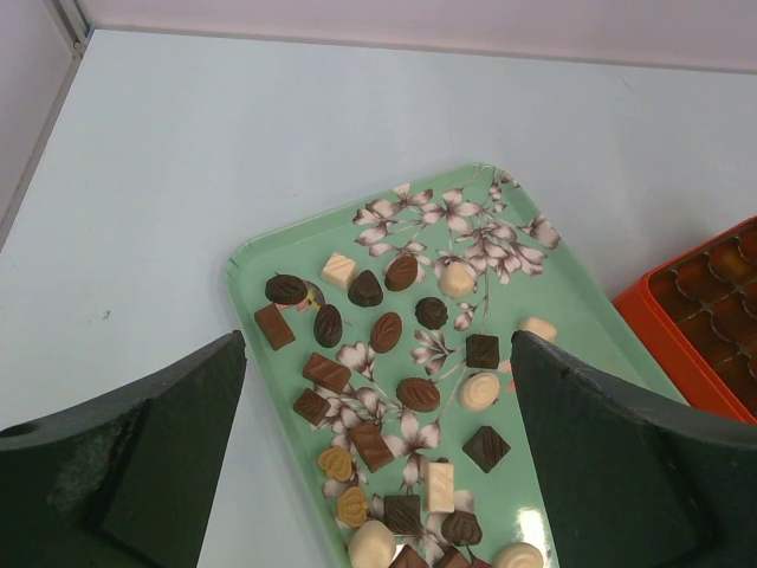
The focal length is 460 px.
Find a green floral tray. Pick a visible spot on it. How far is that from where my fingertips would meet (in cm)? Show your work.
Where the fingertips would meet: pixel (376, 342), depth ≈ 14.9 cm
Green floral tray: pixel (471, 215), depth ≈ 46.9 cm
Forward = object depth - fingertip depth = 46.9 - 14.9 = 32.0 cm
Right of the fingertips ≈ 9.2 cm
Down from the fingertips ≈ -9.0 cm
Distance = √(forward² + right² + down²) = √(32.0² + 9.2² + (-9.0)²) = 34.5 cm
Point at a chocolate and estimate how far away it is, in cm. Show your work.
Position in the image: (269, 320)
Opposite edges: (263, 308), (285, 345)
Span in the image = √((285 - 263)² + (345 - 308)²) = 43 px
Physical span ≈ 3.6 cm
Depth = focal length · physical span / span in the image = 460 · 3.6 / 43 = 38.5 cm
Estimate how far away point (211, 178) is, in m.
0.465
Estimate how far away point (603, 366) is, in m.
0.406
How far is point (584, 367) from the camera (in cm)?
10.9
